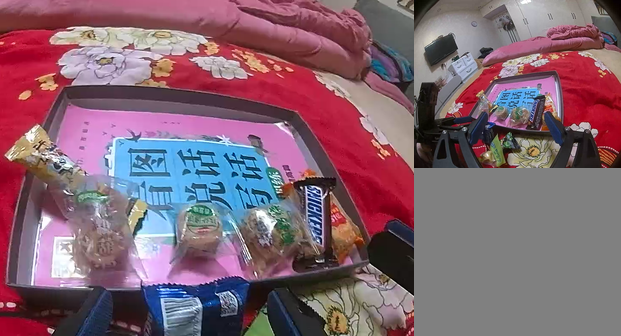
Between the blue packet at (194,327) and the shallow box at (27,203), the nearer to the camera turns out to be the blue packet.
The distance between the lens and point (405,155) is 542 millimeters.
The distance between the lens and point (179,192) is 230 millimeters.
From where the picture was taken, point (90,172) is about 219 millimeters away.
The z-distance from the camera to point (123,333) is 131 millimeters.
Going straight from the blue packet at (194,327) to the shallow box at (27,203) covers 145 millimeters.
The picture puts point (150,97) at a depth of 300 millimeters.
